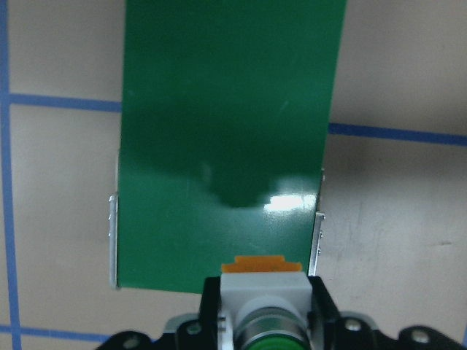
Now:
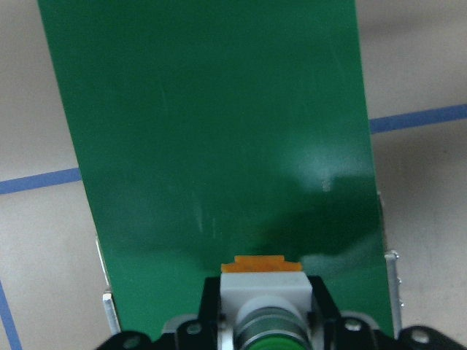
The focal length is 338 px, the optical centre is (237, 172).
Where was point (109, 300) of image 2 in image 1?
[115, 200]
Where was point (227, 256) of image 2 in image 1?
[210, 186]
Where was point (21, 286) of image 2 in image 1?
[29, 184]
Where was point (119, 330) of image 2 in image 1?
[117, 223]
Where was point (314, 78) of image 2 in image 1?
[301, 79]
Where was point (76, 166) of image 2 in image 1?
[102, 99]
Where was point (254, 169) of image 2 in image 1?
[245, 130]
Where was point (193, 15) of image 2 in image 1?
[231, 14]
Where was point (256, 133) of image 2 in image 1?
[252, 106]
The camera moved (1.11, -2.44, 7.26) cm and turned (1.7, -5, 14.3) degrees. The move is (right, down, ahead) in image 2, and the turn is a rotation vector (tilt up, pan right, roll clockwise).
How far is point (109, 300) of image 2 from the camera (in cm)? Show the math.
In image 1: (115, 200)
Lens distortion: small
Without the rotation = (115, 200) rotated by (-1.7, 5, -14.3) degrees = (158, 234)
Parallax in y = 234 − 300 = -66 px
Pixels from centre = 234 − 172 = 62 px
Depth = (focal length × move down − pixels from centre × move ahead) ÷ parallax = (338 × (-2.44) − 62 × 7.26) ÷ (-66) = (-824.72 − 450.12) ÷ (-66) = -1274.84 ÷ (-66) = 19.3 cm
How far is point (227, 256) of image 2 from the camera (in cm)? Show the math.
In image 1: (210, 186)
Lens distortion: small
Without the rotation = (210, 186) rotated by (-1.7, 5, -14.3) degrees = (245, 198)
Parallax in y = 198 − 256 = -58 px
Pixels from centre = 198 − 172 = 26 px
Depth = (focal length × move down − pixels from centre × move ahead) ÷ parallax = (338 × (-2.44) − 26 × 7.26) ÷ (-58) = (-824.72 − 188.76) ÷ (-58) = -1013.48 ÷ (-58) = 17.5 cm
